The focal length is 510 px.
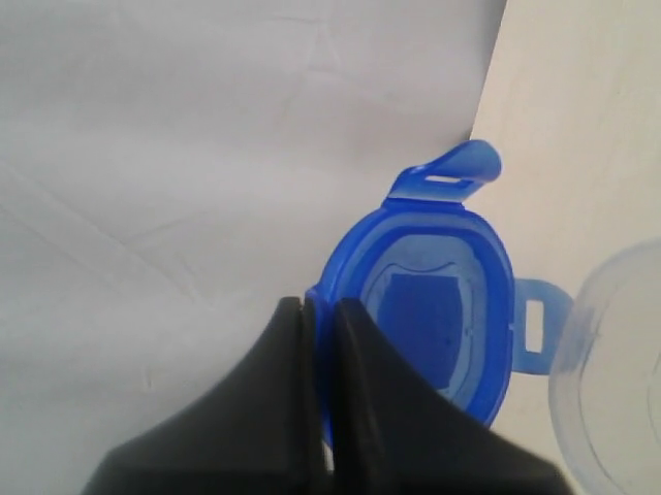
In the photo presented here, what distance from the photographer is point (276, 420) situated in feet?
0.216

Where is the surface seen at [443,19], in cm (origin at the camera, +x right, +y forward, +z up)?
(11.1, 49.6, 19.9)

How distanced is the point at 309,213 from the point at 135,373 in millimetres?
208

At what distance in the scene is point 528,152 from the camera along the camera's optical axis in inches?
17.51

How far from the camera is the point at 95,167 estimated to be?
0.419 m

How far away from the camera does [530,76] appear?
457 millimetres

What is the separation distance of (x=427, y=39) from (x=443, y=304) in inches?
15.82

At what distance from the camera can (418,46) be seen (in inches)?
19.36

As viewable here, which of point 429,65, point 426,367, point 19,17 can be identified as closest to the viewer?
point 426,367

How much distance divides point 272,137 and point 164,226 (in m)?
0.123

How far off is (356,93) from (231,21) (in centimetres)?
12.7

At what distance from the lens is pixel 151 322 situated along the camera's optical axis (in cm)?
44.6

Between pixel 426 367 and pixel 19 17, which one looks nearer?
pixel 426 367

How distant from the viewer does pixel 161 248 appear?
0.442 metres

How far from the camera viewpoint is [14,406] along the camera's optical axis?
0.421 meters

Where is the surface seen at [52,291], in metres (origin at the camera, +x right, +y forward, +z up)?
(-0.226, 0.420, -0.055)

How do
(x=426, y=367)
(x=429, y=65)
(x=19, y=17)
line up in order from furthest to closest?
(x=429, y=65), (x=19, y=17), (x=426, y=367)

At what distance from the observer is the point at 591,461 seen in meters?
0.339

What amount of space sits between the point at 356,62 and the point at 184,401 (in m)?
0.349

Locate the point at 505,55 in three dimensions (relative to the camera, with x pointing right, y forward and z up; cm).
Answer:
(17.0, 49.2, 16.3)

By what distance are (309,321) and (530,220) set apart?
37.5cm

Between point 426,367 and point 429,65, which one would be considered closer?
point 426,367

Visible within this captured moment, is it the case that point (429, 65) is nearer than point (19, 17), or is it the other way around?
point (19, 17)
